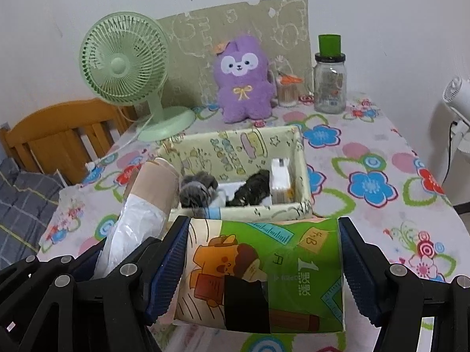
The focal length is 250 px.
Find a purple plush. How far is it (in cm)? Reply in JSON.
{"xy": [240, 71], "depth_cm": 55.1}
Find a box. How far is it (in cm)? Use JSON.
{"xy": [233, 155], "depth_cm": 35.6}
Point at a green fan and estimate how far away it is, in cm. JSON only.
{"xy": [123, 60], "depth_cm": 40.8}
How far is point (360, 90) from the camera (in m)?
0.672
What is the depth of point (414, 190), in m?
0.333
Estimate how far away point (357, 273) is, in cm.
8.0
